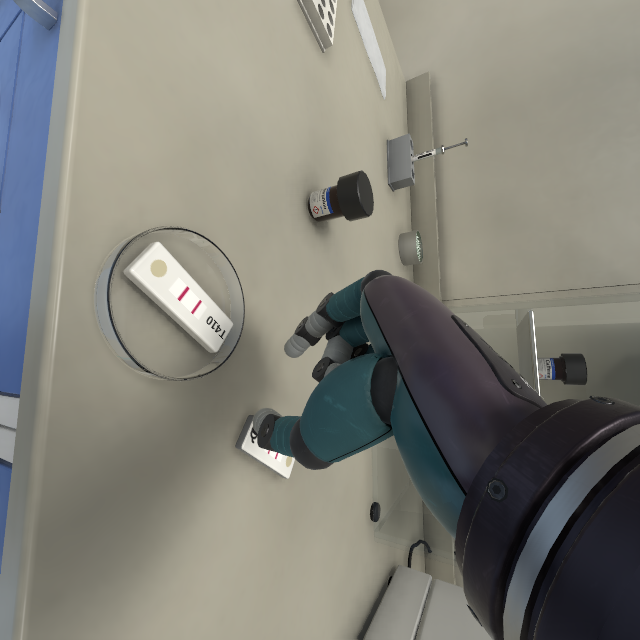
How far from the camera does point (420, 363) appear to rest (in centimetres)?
8.9

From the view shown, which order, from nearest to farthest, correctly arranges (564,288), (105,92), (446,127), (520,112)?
(105,92), (564,288), (520,112), (446,127)

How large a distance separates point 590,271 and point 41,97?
32.97 inches

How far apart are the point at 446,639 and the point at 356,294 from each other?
458 mm

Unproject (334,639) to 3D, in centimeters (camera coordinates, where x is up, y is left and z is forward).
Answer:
(-33.4, -1.5, 32.1)

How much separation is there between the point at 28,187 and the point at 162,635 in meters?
0.313

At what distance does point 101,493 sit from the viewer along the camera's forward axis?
0.475 ft

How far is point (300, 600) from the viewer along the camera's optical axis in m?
0.274

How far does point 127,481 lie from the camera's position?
155 mm

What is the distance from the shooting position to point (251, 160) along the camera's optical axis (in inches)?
9.95

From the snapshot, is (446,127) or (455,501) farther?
(446,127)

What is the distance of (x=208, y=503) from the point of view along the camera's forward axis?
196mm

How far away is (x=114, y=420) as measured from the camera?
0.497ft

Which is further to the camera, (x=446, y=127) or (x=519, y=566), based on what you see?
(x=446, y=127)

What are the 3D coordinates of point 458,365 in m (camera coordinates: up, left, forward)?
(-0.012, -0.038, 0.084)

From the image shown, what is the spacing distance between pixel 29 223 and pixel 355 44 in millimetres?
526

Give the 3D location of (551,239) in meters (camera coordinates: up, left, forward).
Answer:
(0.168, -0.482, 0.641)

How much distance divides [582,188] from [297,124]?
637 mm

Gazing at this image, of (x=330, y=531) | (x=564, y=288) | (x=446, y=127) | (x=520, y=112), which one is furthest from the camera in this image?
(x=446, y=127)

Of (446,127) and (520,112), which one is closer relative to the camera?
(520,112)

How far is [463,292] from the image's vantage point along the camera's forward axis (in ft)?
2.346

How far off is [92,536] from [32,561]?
0.069 ft

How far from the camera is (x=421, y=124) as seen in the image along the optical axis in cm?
77.9
